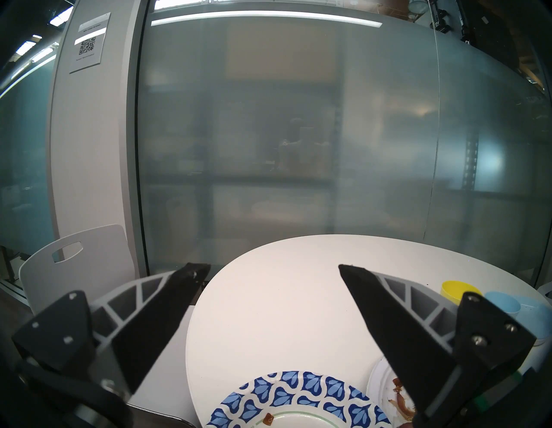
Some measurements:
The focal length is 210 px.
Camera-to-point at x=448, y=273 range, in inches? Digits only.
20.4
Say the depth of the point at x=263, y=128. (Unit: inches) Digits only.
33.4
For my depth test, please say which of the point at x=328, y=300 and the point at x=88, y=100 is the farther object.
point at x=88, y=100
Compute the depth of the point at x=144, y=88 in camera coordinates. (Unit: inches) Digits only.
31.6
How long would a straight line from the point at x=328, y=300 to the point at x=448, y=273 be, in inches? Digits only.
15.1
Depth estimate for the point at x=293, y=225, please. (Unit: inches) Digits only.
37.4
